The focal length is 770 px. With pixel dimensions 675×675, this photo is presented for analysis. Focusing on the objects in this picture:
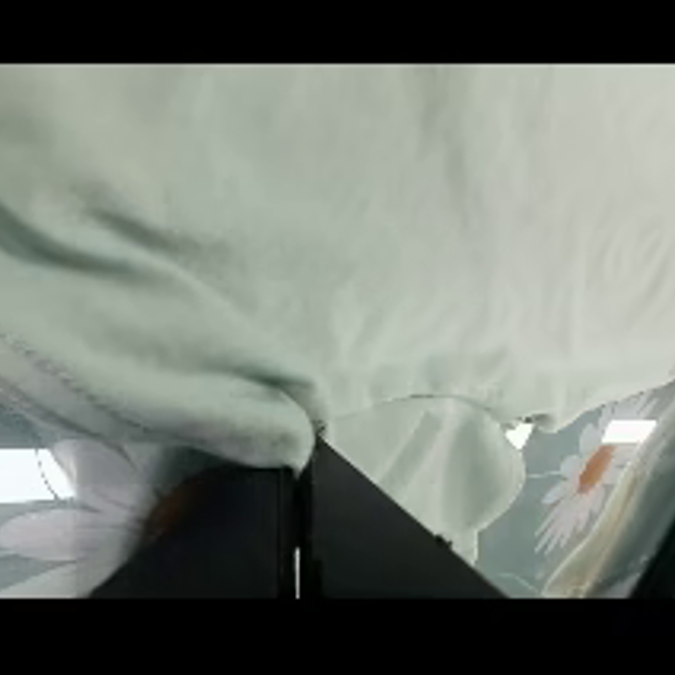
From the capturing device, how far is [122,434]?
0.551ft

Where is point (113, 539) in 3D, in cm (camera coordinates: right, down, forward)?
(-5.6, 5.0, 18.8)

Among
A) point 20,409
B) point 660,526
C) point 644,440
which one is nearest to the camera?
point 20,409

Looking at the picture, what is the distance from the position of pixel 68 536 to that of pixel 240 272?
0.074m

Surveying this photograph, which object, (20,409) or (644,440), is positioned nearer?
(20,409)

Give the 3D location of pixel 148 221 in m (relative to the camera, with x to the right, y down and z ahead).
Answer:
(-0.038, -0.024, 0.154)

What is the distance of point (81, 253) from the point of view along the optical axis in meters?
0.146

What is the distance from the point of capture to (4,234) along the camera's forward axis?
5.31 inches

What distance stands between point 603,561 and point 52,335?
0.507 metres

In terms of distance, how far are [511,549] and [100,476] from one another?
0.286 m

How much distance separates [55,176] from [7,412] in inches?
1.93

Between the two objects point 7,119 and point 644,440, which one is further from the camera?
point 644,440

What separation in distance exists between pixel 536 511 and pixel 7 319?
32.8 cm

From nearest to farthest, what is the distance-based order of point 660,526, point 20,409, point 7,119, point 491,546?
point 7,119, point 20,409, point 491,546, point 660,526

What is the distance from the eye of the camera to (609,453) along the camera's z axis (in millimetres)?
448

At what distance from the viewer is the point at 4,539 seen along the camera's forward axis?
0.541ft

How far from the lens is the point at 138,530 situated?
19.3cm

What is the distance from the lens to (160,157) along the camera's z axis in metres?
0.150

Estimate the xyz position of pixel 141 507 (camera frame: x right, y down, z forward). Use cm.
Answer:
(-4.9, 4.3, 18.9)

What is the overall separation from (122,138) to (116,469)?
78mm

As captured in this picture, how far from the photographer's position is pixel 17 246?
0.452 feet

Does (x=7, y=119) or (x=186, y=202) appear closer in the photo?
(x=7, y=119)

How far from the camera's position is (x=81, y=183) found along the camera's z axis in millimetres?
139
